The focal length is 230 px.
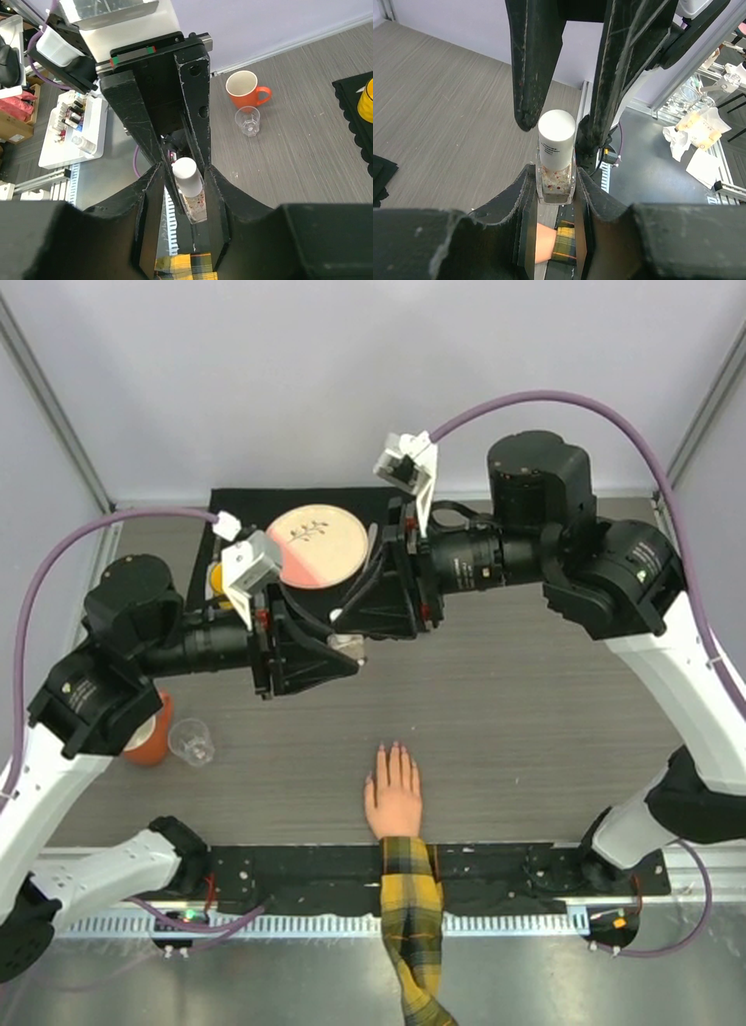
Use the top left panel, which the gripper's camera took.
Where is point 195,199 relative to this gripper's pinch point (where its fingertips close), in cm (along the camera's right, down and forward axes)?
(0.8, 2.6, 1.6)

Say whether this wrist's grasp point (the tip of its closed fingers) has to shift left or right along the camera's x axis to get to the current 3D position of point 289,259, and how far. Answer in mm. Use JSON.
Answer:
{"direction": "right", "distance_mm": 16}

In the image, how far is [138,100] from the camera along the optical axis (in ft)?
0.485

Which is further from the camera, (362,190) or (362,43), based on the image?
(362,43)

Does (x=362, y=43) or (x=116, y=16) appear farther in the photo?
(x=362, y=43)

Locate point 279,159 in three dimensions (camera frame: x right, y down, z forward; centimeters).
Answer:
(23.4, 5.0, 57.9)

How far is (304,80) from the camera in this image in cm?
64.3

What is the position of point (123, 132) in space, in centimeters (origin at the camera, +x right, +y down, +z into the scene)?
(-22.9, -2.5, 81.6)

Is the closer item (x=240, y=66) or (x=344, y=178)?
(x=344, y=178)

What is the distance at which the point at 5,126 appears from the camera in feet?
7.012

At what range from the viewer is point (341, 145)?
539mm

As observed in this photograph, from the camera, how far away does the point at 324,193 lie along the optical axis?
20.15 inches

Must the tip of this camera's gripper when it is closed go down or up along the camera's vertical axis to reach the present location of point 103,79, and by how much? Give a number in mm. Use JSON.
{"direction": "up", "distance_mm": 55}

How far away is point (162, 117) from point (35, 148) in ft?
8.100

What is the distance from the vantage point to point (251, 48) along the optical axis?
29.99 inches

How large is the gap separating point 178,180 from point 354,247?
121mm

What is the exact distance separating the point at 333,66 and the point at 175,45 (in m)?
0.652

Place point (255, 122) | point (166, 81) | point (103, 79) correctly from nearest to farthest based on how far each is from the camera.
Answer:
point (103, 79), point (166, 81), point (255, 122)

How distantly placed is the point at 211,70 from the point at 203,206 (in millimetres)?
721

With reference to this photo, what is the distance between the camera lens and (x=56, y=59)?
0.397 m

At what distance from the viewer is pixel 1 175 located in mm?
2218

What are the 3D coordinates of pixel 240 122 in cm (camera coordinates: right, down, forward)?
(14.7, -4.9, 63.4)

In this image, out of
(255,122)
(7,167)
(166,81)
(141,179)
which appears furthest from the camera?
(7,167)

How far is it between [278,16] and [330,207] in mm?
783

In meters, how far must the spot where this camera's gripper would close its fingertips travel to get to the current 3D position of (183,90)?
0.051

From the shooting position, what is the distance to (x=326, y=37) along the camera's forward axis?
26.53 inches

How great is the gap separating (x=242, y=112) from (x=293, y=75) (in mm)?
203
